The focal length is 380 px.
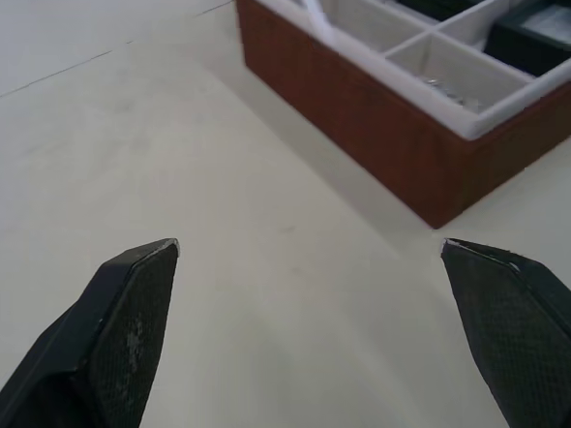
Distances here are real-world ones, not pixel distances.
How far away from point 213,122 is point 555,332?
20.2 centimetres

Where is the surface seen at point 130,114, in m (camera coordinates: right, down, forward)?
(-0.099, -0.063, 0.238)

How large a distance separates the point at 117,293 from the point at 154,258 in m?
0.018

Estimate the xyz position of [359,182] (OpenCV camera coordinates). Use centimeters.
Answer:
(3.7, -1.6, 19.2)

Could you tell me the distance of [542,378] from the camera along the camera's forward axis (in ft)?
0.214

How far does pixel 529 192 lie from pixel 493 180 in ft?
0.087

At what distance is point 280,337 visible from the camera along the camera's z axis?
0.141m

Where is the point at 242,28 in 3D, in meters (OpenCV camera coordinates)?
(-0.026, -0.113, 0.230)

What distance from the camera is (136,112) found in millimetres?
239

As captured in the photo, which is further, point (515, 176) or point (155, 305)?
point (515, 176)

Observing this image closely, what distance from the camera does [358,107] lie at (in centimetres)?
17.1

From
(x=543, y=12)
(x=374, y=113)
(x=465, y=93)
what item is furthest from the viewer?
(x=543, y=12)

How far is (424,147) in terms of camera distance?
0.148m

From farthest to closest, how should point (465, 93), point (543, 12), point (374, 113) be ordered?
1. point (543, 12)
2. point (465, 93)
3. point (374, 113)

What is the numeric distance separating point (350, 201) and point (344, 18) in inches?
5.15

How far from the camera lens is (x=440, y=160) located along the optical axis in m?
0.144

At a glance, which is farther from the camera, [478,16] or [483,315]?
[478,16]

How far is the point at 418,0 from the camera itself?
261 millimetres

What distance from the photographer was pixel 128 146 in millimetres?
221

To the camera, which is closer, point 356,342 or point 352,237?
point 356,342

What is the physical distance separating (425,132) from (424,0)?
0.168 meters

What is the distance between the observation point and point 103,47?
0.290 m
